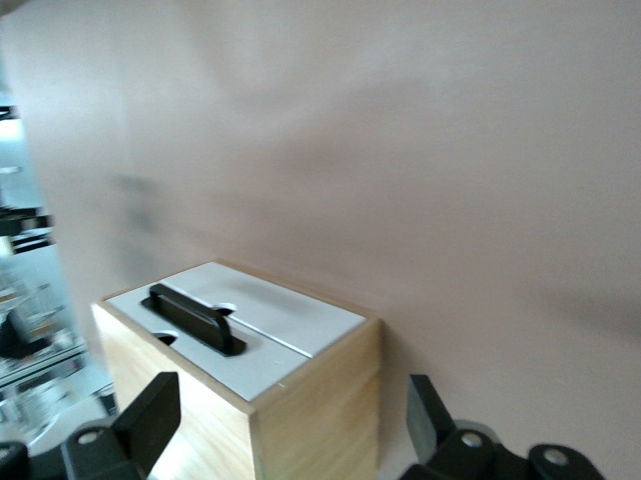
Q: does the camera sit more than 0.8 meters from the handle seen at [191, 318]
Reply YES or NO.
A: NO
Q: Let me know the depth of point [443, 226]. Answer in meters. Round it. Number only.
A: 0.39
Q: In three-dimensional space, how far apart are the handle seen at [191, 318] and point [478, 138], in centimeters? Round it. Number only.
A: 36
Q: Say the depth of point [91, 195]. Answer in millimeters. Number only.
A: 1008
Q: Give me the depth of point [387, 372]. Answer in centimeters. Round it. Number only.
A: 49
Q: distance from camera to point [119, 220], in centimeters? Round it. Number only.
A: 93
